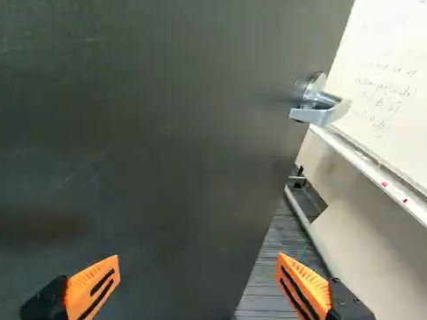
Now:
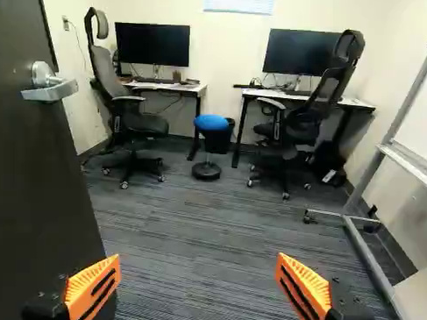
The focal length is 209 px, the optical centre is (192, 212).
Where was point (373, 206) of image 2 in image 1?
[301, 167]
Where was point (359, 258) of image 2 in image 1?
[289, 207]
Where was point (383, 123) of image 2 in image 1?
hidden
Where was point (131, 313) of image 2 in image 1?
hidden
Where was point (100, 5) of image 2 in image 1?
out of view
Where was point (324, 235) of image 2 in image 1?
hidden
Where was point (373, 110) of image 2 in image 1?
hidden
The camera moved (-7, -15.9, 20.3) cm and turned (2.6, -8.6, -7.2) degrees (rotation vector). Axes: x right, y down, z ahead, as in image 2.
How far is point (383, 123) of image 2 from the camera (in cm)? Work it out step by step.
Match in image 1: hidden, so can't triangulate
Depth by eye ≈ 177.3 cm
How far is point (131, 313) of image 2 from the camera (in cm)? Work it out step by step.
Match in image 1: hidden, so can't triangulate
Depth by eye ≈ 105.6 cm
